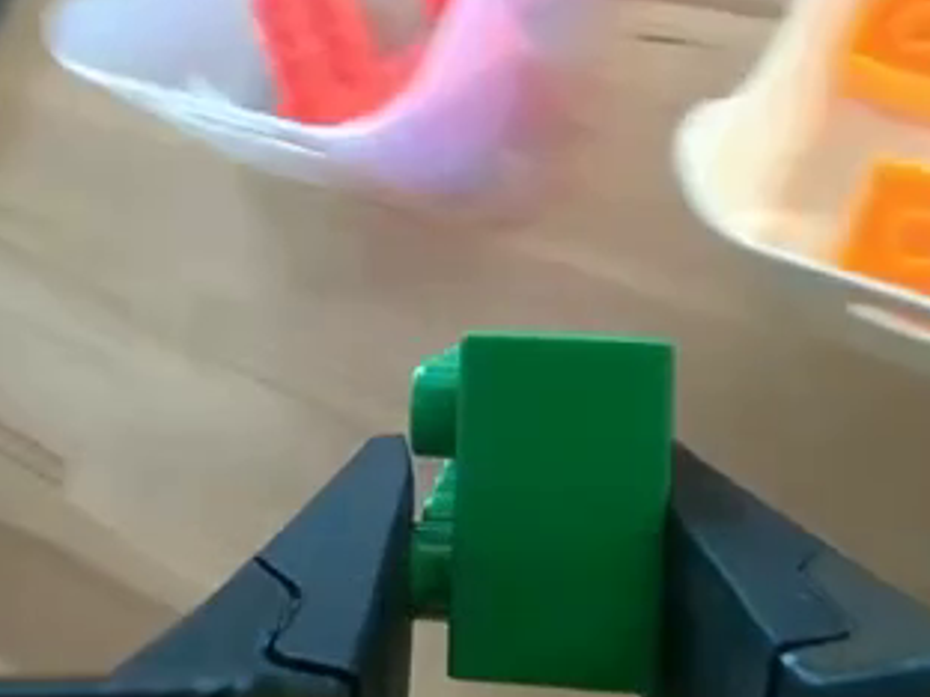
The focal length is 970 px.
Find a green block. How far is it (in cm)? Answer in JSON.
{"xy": [561, 510], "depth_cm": 8.5}
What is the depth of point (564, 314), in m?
0.287
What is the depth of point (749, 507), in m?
0.084
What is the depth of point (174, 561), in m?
0.318
